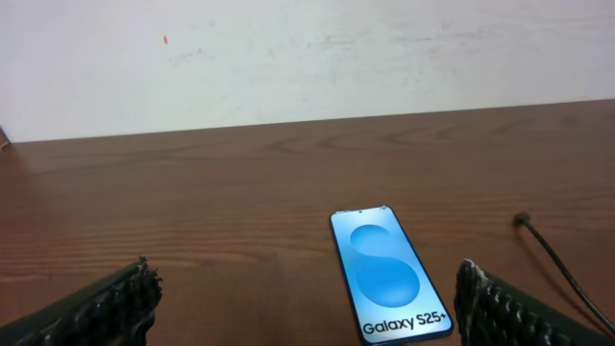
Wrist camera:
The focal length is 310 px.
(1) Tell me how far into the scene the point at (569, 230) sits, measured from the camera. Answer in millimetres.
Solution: 334 mm
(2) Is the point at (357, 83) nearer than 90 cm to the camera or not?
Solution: Yep
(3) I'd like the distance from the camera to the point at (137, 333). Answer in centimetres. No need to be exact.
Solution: 8 cm
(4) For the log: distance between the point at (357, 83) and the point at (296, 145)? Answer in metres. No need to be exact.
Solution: 0.18 m
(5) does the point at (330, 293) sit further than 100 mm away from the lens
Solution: Yep
